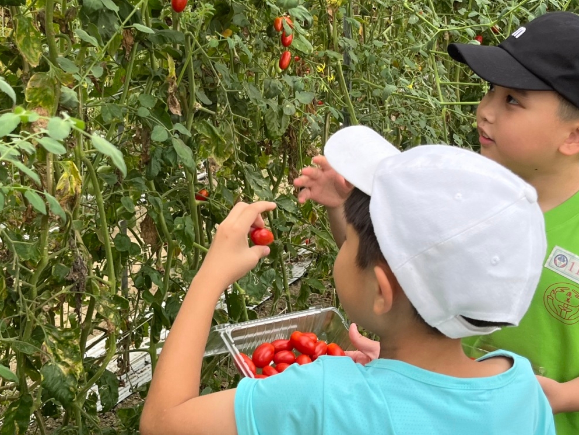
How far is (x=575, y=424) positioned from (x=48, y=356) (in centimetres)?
82

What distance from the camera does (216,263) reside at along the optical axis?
1011mm

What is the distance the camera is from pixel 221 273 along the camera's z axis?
1.00 metres

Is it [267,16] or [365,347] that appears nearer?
[365,347]

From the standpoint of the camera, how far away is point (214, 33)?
1490 millimetres

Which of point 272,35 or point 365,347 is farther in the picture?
point 272,35

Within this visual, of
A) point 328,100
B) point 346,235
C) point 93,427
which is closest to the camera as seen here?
point 346,235

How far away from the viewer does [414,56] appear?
2.54 metres

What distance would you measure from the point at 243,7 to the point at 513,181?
0.65 m

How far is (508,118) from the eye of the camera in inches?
55.8

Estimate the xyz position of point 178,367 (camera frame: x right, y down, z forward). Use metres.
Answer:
(-0.12, 0.15, 0.96)

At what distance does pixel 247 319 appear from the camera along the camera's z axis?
5.59 feet

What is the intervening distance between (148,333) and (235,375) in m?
0.34

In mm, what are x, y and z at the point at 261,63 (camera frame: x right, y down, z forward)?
(-53, -291, 1720)

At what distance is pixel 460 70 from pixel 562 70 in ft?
4.15

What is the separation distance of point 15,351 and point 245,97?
593 millimetres

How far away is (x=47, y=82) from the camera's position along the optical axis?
122cm

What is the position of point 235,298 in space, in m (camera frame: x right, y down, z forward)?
(-0.10, 0.14, 1.63)

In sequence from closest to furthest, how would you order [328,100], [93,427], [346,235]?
[346,235]
[93,427]
[328,100]

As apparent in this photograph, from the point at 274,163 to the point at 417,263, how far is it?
3.78ft

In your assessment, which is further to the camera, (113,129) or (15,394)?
(15,394)

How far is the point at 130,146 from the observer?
5.00 feet

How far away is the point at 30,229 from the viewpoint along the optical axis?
1.47m
